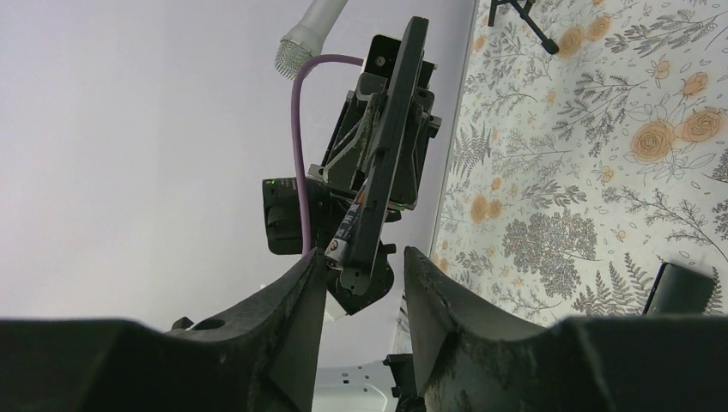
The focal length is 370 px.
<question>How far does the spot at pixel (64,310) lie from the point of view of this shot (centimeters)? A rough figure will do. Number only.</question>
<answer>66</answer>
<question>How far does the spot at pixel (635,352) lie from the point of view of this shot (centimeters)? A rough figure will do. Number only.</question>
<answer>3</answer>
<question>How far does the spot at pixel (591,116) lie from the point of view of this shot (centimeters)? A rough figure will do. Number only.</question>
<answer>42</answer>
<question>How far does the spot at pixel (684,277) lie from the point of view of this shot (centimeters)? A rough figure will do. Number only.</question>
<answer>31</answer>
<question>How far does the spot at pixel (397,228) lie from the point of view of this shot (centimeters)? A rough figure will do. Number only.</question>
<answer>81</answer>
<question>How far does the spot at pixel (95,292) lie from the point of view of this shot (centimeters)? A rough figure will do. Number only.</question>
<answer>67</answer>
